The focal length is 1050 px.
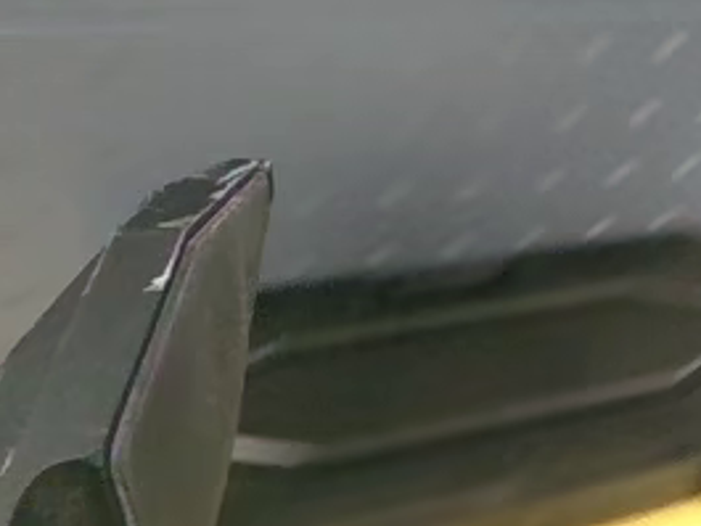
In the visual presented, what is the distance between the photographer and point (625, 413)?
0.288 metres

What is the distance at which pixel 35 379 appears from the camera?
89mm

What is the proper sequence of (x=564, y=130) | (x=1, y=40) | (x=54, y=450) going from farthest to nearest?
1. (x=564, y=130)
2. (x=1, y=40)
3. (x=54, y=450)

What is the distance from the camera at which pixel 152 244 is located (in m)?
0.105

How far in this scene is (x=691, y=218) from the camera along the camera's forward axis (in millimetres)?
341

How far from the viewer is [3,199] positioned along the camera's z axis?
26.0cm

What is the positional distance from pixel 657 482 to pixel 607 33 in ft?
0.406

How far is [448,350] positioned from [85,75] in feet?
0.396

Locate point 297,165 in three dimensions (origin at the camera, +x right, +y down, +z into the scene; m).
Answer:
(-0.014, -0.026, 0.278)

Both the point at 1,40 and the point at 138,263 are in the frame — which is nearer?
the point at 138,263

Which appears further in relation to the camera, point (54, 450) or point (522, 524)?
point (522, 524)

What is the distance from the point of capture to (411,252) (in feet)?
1.027

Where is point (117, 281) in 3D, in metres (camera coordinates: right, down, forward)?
(-0.021, 0.001, 0.099)

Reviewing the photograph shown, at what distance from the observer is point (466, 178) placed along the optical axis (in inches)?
11.76

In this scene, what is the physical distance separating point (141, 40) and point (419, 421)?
0.117 m

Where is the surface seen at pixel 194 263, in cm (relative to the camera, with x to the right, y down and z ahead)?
(-1.5, 0.0, 10.4)

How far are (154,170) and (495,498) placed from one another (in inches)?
4.62

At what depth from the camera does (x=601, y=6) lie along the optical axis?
26.8cm

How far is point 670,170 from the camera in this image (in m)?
0.321

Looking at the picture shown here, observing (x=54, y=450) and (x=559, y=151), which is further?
(x=559, y=151)

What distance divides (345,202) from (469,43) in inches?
2.25

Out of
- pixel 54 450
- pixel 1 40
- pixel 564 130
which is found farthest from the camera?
pixel 564 130

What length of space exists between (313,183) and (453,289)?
5.7 cm
